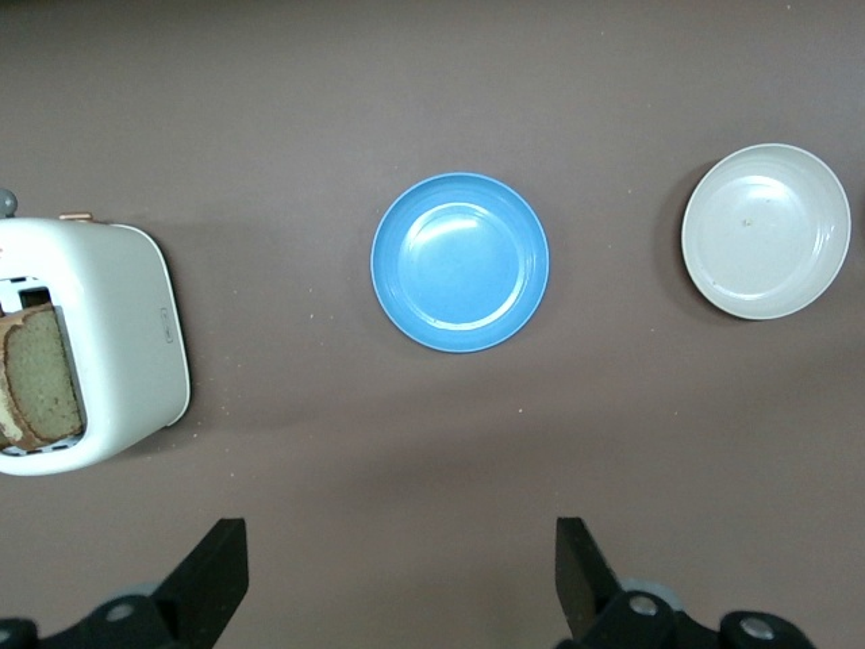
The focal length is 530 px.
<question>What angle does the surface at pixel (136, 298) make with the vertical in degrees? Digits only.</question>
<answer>0</answer>
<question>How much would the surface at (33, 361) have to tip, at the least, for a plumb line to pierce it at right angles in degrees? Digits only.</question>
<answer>90</answer>
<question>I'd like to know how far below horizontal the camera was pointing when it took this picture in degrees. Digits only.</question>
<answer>83</answer>
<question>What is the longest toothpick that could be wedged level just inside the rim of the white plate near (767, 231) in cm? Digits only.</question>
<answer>18.3</answer>
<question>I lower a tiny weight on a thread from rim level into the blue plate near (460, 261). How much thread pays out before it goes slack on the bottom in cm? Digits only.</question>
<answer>1.3</answer>
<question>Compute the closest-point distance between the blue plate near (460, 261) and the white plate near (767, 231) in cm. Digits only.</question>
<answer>15.7</answer>
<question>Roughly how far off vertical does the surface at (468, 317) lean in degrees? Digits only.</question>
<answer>86</answer>
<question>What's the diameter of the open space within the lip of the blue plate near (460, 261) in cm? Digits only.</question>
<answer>18.4</answer>
